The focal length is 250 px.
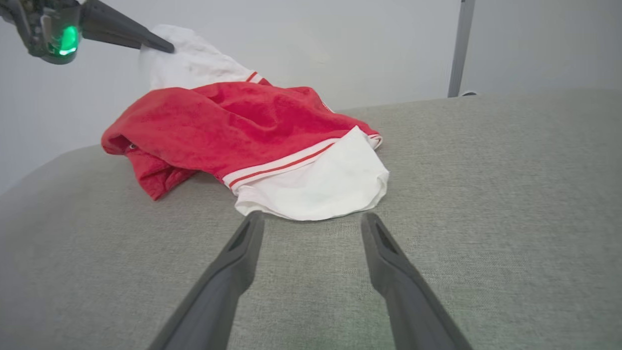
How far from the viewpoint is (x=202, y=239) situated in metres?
0.212

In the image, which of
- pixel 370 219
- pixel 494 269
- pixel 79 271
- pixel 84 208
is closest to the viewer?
pixel 370 219

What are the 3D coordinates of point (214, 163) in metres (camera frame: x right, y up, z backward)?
(-0.096, 0.011, -0.247)

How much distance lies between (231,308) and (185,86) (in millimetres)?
284

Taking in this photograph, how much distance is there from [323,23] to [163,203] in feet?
1.464

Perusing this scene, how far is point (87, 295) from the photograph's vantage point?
195 mm

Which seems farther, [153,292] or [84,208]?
[84,208]

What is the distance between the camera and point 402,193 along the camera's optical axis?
211 millimetres

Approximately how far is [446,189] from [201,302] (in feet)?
0.662

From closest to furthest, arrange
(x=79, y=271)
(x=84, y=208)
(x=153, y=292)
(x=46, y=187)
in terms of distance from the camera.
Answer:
(x=153, y=292)
(x=79, y=271)
(x=84, y=208)
(x=46, y=187)

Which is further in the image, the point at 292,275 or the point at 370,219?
the point at 292,275

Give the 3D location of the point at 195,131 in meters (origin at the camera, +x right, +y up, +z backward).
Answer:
(-0.120, 0.045, -0.255)

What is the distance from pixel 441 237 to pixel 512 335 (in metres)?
0.065

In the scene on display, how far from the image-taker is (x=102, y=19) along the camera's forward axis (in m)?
0.231

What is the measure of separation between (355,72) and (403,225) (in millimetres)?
444

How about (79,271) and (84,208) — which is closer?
(79,271)

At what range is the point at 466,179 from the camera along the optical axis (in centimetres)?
21.3

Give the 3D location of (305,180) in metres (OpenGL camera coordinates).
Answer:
(-0.005, -0.005, -0.220)

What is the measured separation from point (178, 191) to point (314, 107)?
0.582ft

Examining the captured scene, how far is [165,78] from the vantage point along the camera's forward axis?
28.3 cm

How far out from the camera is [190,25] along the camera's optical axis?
51.8 cm

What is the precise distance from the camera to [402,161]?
0.244m

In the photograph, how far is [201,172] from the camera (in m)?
0.294
